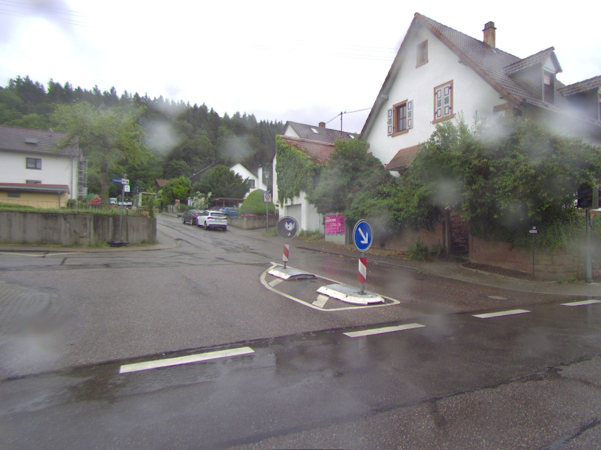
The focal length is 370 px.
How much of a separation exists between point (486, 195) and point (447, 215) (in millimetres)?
3256

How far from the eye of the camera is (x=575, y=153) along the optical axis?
34.2 ft

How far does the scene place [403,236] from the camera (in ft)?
54.8

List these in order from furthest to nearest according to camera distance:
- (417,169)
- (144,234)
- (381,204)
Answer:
(144,234), (381,204), (417,169)

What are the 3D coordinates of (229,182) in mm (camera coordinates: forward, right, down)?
(50302, -9516, -5508)

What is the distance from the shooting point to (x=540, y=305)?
1162 cm

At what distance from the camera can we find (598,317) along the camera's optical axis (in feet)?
42.2

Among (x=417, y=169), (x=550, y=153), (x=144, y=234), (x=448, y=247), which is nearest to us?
(x=550, y=153)

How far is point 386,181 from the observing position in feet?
60.3

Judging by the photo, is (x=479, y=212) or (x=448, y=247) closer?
(x=479, y=212)

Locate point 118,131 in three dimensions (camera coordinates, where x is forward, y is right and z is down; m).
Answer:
(20.94, -10.09, -5.00)

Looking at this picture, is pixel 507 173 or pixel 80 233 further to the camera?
pixel 80 233

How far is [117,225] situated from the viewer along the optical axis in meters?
17.1

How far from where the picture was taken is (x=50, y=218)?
15014 millimetres

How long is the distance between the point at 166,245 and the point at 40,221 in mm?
4983

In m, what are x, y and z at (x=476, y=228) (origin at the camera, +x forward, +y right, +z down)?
(13.50, 6.52, 0.11)

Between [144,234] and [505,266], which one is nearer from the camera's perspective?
[505,266]

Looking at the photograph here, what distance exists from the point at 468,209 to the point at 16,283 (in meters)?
11.9

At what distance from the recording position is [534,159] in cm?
1036

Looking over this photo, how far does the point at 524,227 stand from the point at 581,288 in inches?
103

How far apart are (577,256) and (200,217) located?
26.4m

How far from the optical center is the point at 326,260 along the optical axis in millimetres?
7889

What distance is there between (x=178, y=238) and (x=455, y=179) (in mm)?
16327
